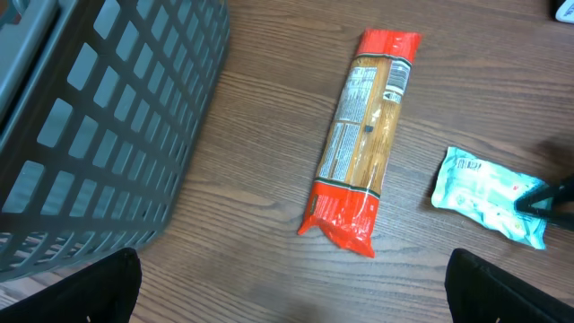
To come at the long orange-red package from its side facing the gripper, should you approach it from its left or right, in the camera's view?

Left

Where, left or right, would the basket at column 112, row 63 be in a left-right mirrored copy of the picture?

Right

